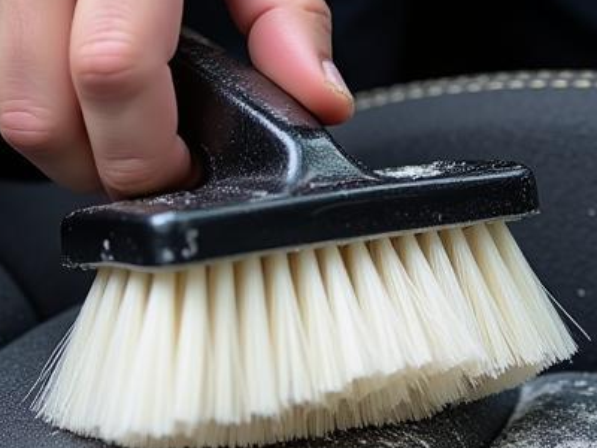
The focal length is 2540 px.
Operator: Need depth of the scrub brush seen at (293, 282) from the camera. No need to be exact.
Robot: 0.64m
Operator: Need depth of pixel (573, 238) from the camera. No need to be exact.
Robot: 0.75m
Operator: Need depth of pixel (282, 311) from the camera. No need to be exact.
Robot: 0.62m
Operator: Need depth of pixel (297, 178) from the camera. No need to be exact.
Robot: 0.63m
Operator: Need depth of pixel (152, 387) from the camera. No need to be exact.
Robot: 0.61m
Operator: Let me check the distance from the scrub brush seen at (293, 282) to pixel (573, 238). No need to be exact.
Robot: 0.14m
